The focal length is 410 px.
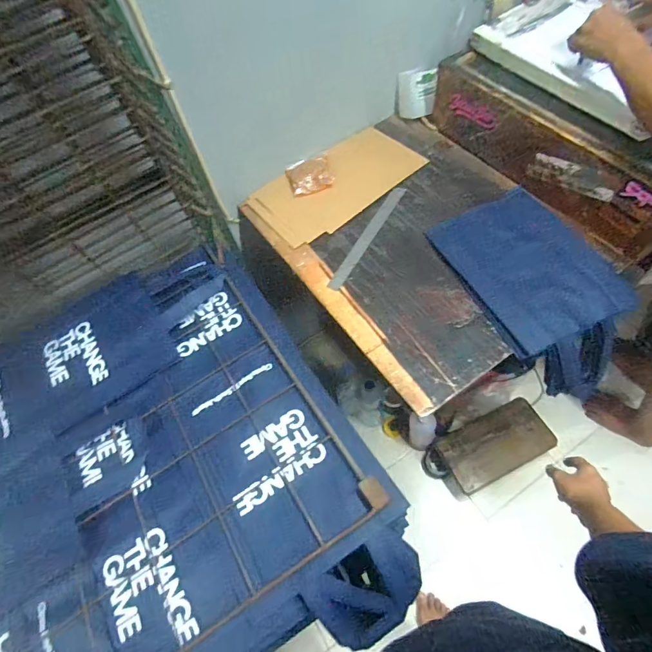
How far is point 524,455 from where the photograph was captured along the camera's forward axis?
1360 mm

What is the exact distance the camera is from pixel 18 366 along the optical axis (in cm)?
74.9

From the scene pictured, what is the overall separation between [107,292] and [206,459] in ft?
1.273

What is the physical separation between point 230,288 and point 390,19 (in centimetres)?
87.1

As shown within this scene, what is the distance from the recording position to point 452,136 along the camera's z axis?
1.054 m

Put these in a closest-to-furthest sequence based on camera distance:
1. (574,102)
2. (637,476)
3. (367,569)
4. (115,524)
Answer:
1. (367,569)
2. (115,524)
3. (574,102)
4. (637,476)

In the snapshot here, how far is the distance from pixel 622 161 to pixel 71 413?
1.045 metres

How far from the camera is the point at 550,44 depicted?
99.0cm

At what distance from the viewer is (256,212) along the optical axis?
1015 millimetres

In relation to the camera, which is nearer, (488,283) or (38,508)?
(38,508)

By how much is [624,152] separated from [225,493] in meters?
0.878

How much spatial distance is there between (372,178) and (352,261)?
0.813 feet

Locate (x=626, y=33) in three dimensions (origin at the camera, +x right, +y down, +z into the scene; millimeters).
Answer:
(488, -475, 666)

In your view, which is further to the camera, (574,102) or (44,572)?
(574,102)

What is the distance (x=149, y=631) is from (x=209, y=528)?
0.137 meters

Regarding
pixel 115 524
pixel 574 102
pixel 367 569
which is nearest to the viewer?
pixel 367 569

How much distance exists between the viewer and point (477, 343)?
0.759 metres

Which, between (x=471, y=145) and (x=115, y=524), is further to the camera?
(x=471, y=145)

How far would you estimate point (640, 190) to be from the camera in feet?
2.326

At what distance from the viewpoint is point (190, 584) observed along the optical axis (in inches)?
21.80

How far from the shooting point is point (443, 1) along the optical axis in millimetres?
1036

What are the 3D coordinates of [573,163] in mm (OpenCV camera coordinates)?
(480, -315, 798)

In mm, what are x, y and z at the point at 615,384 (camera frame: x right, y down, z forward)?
(946, 193, 1343)
